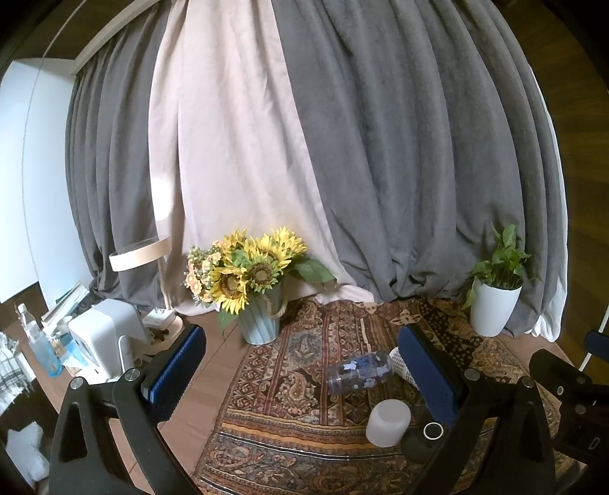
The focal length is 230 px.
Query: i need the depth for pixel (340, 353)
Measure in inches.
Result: 20.0
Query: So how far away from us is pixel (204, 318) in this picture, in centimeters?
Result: 70.1
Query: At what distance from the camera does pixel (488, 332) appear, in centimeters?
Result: 44.6
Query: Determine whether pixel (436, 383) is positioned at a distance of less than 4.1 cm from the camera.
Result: no
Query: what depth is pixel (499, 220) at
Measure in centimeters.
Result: 43.3
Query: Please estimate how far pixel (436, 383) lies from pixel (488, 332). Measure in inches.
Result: 23.5
